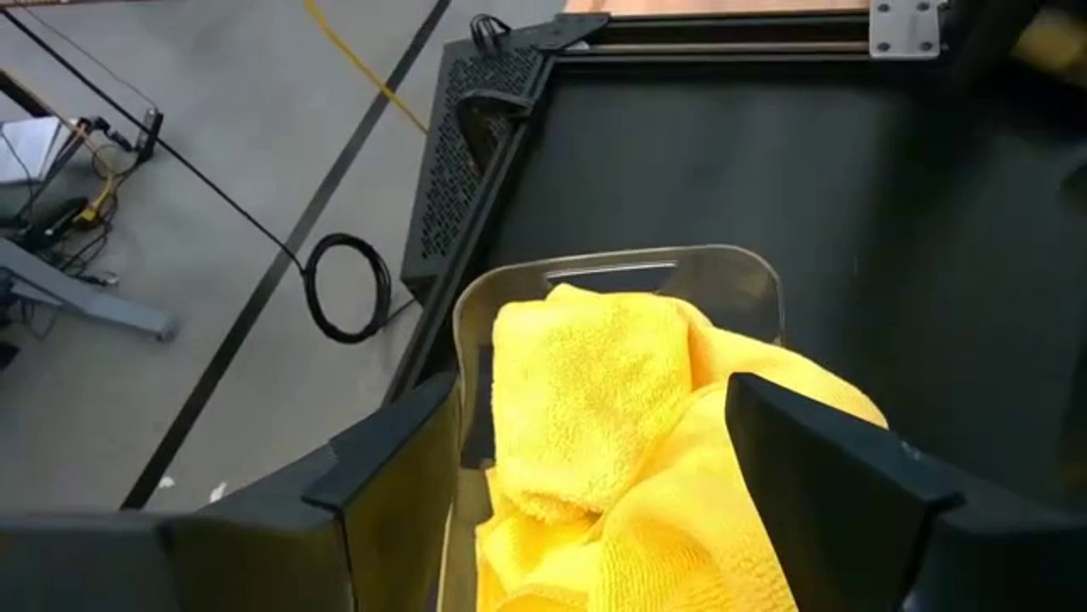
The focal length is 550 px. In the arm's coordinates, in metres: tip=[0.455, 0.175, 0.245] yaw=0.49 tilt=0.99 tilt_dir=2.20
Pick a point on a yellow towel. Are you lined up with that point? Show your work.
Yellow towel: pixel (624, 529)
Spot straight below the gripper: (644, 547)
Gap right in the picture ~ -0.007 m
Gap up in the picture ~ 0.007 m
Picture right, in the arm's axes = (cos(yaw), sin(yaw)) = (cos(0.49), sin(0.49)) = (0.882, 0.471)
Picture up, in the arm's axes = (-sin(yaw), cos(yaw)) = (-0.471, 0.882)
Move = gap right * picture right + gap up * picture up = -0.007 * (0.882, 0.471) + 0.007 * (-0.471, 0.882) = (-0.009, 0.003) m
Target = tip + move = (0.455, 0.175) + (-0.009, 0.003) = (0.446, 0.178) m
Distance to move = sqrt((-0.009)**2 + 0.003**2) = 0.009 m
Lined up (within 0.02 m)? 0.009 < 0.02, so yes
